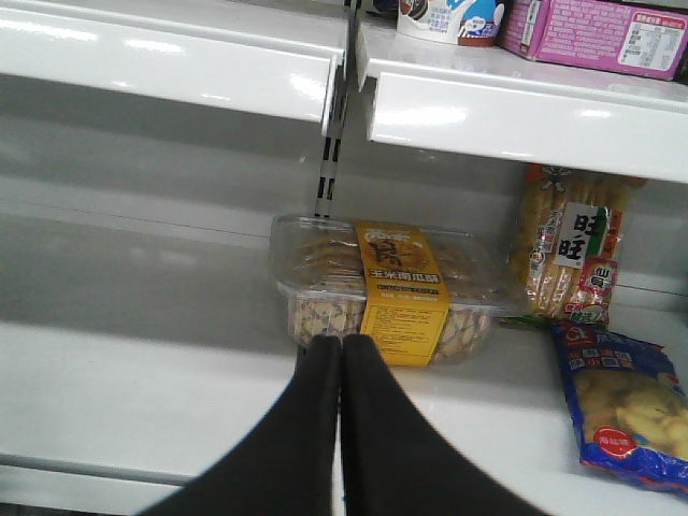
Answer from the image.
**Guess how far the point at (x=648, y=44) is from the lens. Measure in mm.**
300 millimeters

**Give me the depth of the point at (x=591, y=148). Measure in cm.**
22.9 centimeters

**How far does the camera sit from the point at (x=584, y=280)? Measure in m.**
0.590 meters

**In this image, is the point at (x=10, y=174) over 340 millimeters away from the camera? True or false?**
True

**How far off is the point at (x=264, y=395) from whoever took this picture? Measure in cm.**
45.5 centimeters

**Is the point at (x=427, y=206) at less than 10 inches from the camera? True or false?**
False

